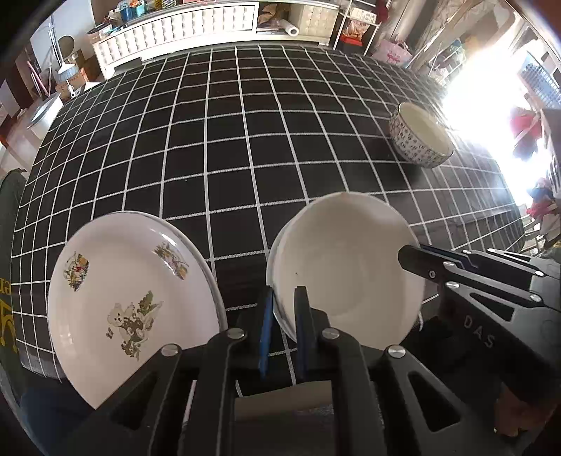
Prompt: What distance is pixel 261,160 from the camera at?
Response: Somewhere near 226 mm.

Prompt: What distance is pixel 253,130 from the camera at?
Response: Somewhere near 239 mm.

Prompt: What distance is pixel 410,275 from the camera at?
Response: Somewhere near 140 mm.

Prompt: What distance is pixel 135,169 from the camera at?
Response: Somewhere near 200 mm.

Prompt: What distance is pixel 235,131 from the camera at?
Response: Somewhere near 235 mm.

Prompt: What distance is pixel 124,126 from the camera at?
Response: Somewhere near 218 mm.

Prompt: If I'm looking through this camera, how far away is pixel 227,346?
Response: Roughly 68 mm.

